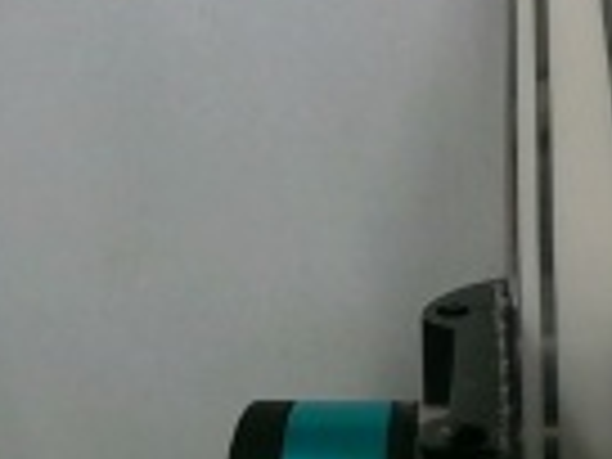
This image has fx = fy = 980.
How far off is the surface at <497, 132> from whoever took this picture, in cm? Answer in a sentence.
Answer:
Looking through the camera, the surface at <497, 132> is about 11.4 cm away.
How far off is the surface at <29, 159> from whoever took this picture, in cm? Answer in a sentence.
Answer:
Looking through the camera, the surface at <29, 159> is about 12.9 cm away.
How far off is the surface at <258, 168> from whoever took this picture, in cm? Answer in a sentence.
Answer:
Looking through the camera, the surface at <258, 168> is about 12.2 cm away.
How far off is the surface at <285, 119> from whoever took this picture, in cm? Answer in a sentence.
Answer:
Looking through the camera, the surface at <285, 119> is about 12.2 cm away.
How far off is the surface at <33, 128> from whoever took this picture, in cm? Answer in a sentence.
Answer:
Looking through the camera, the surface at <33, 128> is about 13.0 cm away.
How far off is the surface at <582, 245> from whoever took this picture, in cm? Answer in a sentence.
Answer:
Looking through the camera, the surface at <582, 245> is about 8.9 cm away.
depth from camera for the surface at <443, 335>
Give it in cm. Answer in a sentence.
Answer:
The surface at <443, 335> is at a depth of 8.6 cm.
